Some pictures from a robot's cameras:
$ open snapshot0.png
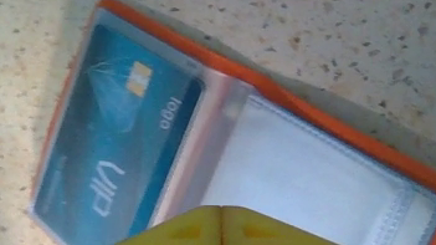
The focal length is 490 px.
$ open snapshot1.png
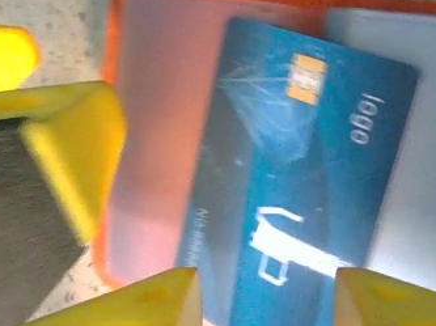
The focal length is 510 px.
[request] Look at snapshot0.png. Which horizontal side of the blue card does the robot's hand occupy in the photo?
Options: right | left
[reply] right
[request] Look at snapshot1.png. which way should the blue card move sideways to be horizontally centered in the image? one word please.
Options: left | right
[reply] left
